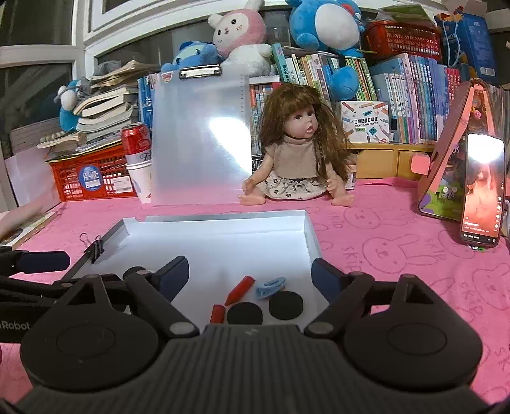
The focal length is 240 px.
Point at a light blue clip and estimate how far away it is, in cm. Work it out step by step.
Pixel: (269, 287)
Edges: (255, 294), (285, 283)
Apparent span = sqrt((285 - 255)^2 + (294 - 283)^2) = 32 px
Physical span ≈ 3.2 cm
Depth = focal length * physical span / apparent span = 240 * 3.2 / 32 = 24.0 cm
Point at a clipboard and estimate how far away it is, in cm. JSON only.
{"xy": [197, 140], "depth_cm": 48.9}
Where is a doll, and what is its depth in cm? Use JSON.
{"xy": [298, 153], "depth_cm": 43.8}
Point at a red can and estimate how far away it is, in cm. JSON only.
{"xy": [136, 140], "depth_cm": 45.3}
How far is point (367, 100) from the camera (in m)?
0.488
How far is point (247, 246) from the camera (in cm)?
31.4
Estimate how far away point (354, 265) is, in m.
0.261
